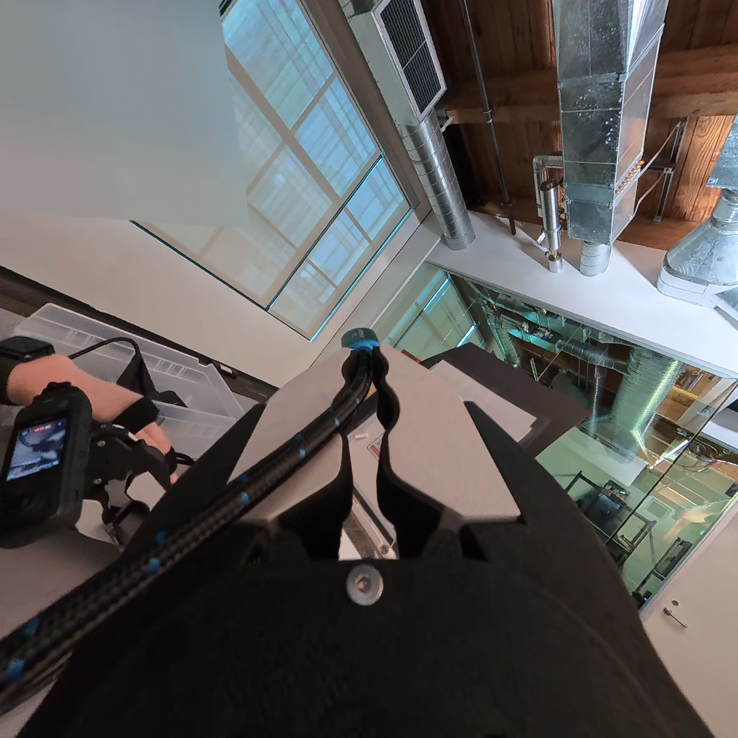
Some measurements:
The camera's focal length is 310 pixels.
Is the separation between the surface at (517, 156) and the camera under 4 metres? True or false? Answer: True.
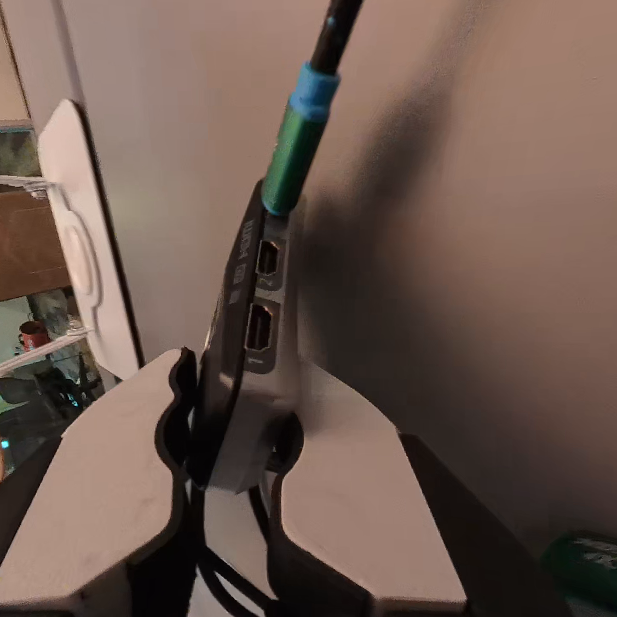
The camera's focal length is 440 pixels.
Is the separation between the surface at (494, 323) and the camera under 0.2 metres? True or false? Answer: True.
